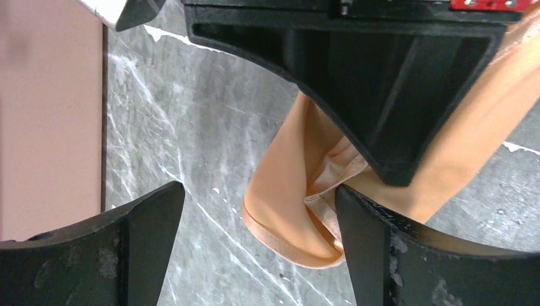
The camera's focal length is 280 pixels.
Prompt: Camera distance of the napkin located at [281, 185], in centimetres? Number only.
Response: 16.0

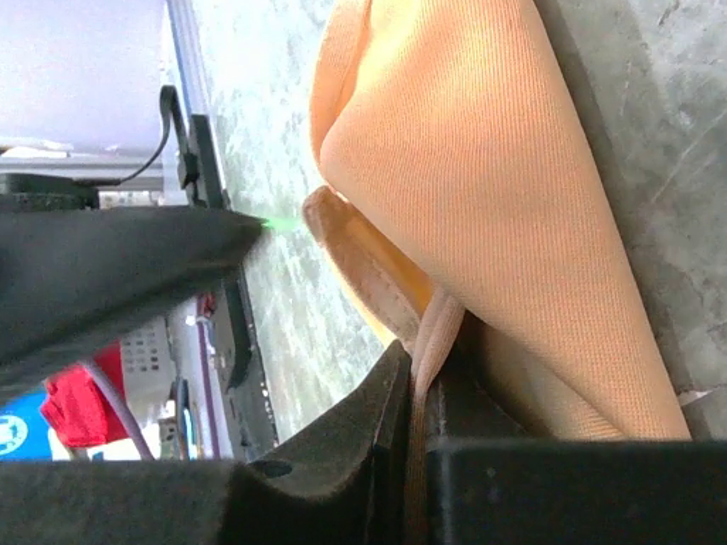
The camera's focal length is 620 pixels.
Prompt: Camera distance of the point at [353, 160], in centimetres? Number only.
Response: 11.2

